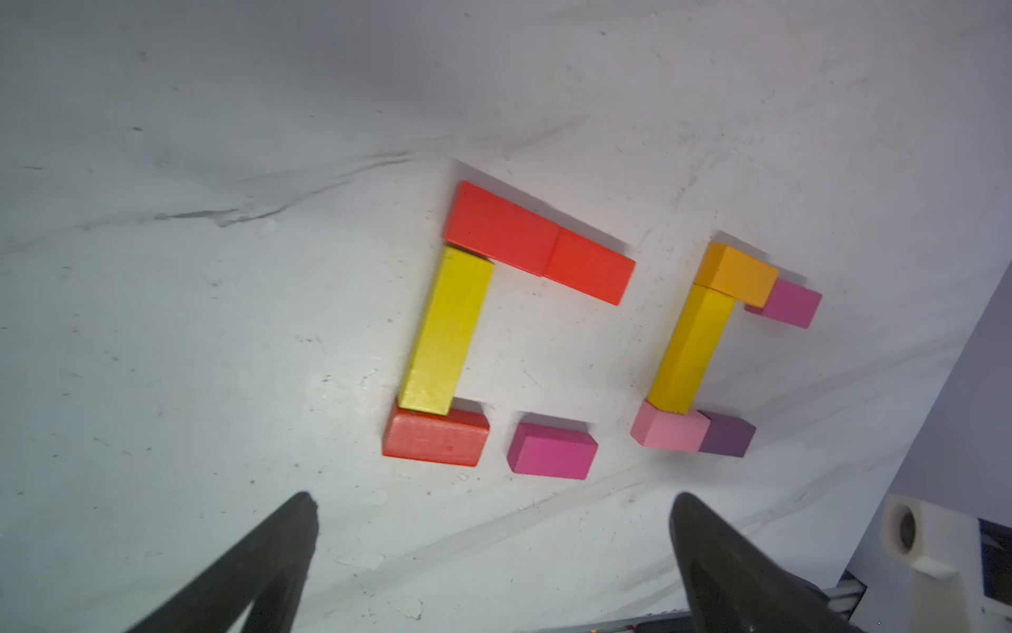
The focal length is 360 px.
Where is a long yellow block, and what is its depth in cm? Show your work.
Pixel: (455, 301)
Opposite edges: (422, 411), (470, 254)
Size in pixels = √((470 − 422)² + (411 − 254)²) = 164 px
True size ≈ 8.9 cm
Distance from the camera = focal length × true size ÷ size in pixels = 360 × 8.9 ÷ 164 = 19.5 cm
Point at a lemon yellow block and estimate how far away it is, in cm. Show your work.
Pixel: (708, 306)
Opposite edges: (666, 411), (715, 291)
Size in pixels = √((715 − 666)² + (411 − 291)²) = 130 px
True size ≈ 8.9 cm
Distance from the camera = focal length × true size ÷ size in pixels = 360 × 8.9 ÷ 130 = 24.6 cm
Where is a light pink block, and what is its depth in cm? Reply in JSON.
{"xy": [662, 429], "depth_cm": 27.1}
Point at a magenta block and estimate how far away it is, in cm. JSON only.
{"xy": [550, 451], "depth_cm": 24.4}
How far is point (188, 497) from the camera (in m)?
0.193
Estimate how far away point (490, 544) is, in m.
0.269
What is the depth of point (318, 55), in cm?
16.0
